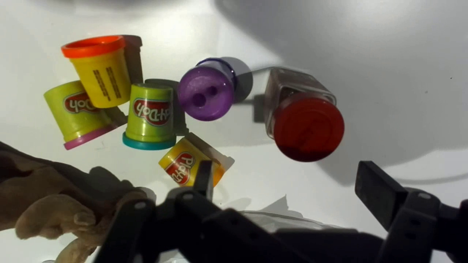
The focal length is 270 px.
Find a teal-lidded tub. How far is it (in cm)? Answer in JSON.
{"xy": [150, 117], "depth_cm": 24.0}
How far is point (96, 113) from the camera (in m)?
0.256
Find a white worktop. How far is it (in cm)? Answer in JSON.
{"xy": [413, 109], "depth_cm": 27.1}
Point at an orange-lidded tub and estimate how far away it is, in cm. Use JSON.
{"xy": [100, 73], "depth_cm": 22.6}
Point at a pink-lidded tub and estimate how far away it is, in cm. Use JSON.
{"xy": [71, 113], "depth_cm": 24.4}
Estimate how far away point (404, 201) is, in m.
0.112
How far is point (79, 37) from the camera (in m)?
0.255
